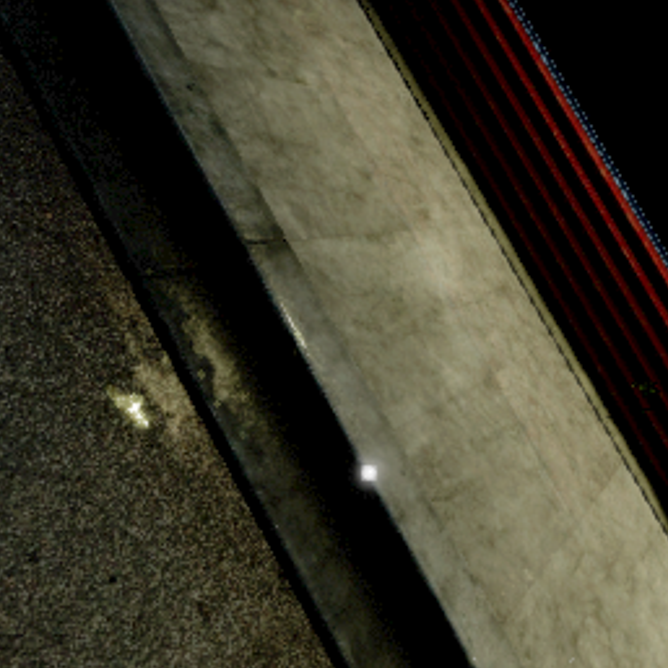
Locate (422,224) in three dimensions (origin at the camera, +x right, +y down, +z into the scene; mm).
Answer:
(588, -702, 5258)

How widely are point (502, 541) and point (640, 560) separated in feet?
5.39

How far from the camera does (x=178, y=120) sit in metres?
3.85

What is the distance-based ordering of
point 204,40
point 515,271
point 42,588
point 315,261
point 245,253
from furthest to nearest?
1. point 515,271
2. point 204,40
3. point 315,261
4. point 245,253
5. point 42,588

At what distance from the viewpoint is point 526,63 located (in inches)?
249

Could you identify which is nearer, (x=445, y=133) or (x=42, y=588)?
(x=42, y=588)

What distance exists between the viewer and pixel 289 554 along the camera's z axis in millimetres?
3364

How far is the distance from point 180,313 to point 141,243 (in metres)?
0.33

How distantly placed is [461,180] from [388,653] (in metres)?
4.07

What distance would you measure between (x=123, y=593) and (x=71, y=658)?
0.26m

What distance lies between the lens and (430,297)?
190 inches

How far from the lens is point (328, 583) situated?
3.42 meters

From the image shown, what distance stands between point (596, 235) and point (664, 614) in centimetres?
282

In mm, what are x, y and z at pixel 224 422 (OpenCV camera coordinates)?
(-394, 340, 3455)

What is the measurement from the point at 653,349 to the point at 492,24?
9.44 ft

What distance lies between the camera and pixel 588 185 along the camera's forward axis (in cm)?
619

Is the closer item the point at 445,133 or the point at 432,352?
the point at 432,352

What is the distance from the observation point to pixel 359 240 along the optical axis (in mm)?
4563

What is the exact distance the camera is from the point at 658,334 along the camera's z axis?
6071 mm

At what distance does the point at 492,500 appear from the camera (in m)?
4.23

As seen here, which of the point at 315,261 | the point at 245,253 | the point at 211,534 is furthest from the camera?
the point at 315,261

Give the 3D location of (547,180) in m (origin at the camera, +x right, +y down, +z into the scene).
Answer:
(1.71, -1.23, 6.37)

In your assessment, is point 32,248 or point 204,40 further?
point 204,40
